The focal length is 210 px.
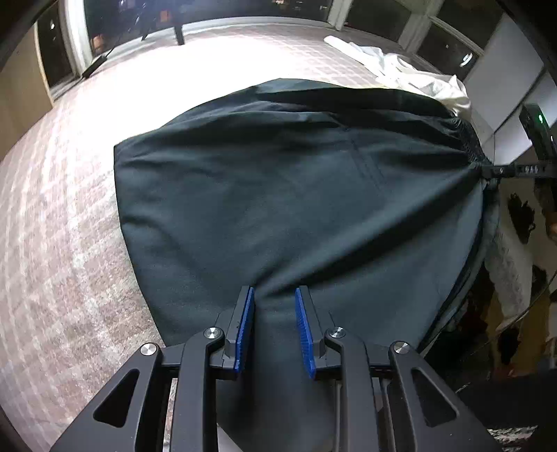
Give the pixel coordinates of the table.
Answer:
(52, 243)

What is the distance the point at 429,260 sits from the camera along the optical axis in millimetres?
145

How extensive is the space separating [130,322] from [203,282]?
0.106 meters

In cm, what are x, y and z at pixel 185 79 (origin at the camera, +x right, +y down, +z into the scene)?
(-16.5, -28.0, 28.4)

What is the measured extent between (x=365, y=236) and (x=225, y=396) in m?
0.138

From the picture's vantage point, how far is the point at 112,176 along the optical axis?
19.6 cm

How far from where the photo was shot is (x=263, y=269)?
0.129 m

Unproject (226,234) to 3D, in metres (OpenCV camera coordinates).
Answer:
(-0.032, 0.000, 0.136)

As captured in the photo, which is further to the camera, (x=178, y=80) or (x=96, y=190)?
(x=178, y=80)

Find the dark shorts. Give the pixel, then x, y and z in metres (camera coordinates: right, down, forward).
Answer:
(278,194), at (0.002, -0.029, 0.153)

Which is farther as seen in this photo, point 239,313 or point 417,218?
point 417,218

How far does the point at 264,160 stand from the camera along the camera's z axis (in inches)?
6.32

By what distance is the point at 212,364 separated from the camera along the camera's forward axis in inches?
2.42

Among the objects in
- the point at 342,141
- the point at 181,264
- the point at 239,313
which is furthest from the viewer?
the point at 342,141

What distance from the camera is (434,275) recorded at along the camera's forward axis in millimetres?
139

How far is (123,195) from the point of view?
13.5cm

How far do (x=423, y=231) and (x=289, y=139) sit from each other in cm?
14.1

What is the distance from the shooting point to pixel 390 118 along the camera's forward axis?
0.622 feet

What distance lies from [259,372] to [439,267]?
162mm
